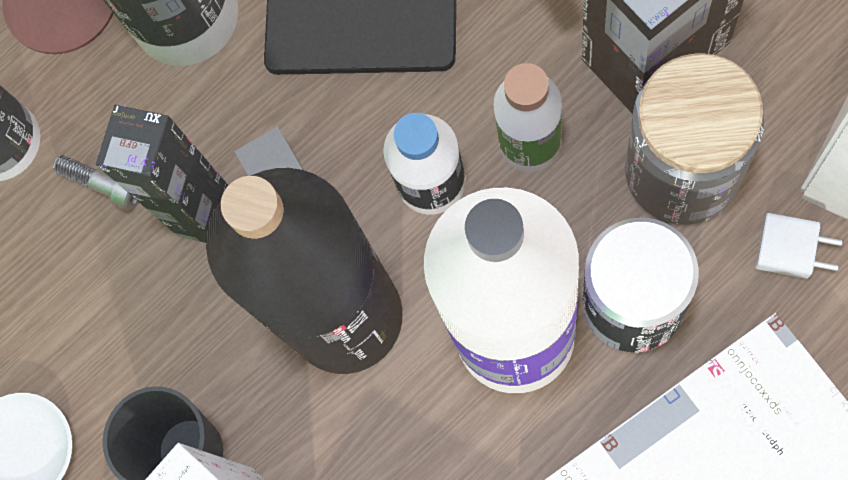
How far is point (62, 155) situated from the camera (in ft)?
3.355

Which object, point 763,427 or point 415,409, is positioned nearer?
point 763,427

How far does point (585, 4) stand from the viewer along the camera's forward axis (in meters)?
0.911

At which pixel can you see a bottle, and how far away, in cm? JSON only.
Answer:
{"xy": [425, 163], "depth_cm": 90.7}

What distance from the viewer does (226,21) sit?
40.51 inches

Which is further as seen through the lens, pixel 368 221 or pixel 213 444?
pixel 368 221

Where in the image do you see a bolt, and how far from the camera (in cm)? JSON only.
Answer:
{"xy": [94, 181], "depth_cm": 100.9}

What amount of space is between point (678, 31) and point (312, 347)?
323mm

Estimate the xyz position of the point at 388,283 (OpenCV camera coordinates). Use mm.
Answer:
(-25, 30, 903)

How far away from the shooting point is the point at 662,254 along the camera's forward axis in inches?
33.78

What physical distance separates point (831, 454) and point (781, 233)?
0.528 ft

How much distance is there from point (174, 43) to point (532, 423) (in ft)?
1.299

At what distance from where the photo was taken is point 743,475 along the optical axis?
2.937ft

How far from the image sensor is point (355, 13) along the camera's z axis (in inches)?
40.71

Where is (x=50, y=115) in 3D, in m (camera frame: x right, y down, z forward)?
(-0.299, -0.100, 1.049)

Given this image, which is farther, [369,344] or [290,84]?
[290,84]

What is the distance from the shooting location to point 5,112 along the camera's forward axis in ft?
3.212

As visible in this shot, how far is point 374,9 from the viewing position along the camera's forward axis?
3.390ft

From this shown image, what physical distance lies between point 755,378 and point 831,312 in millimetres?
86
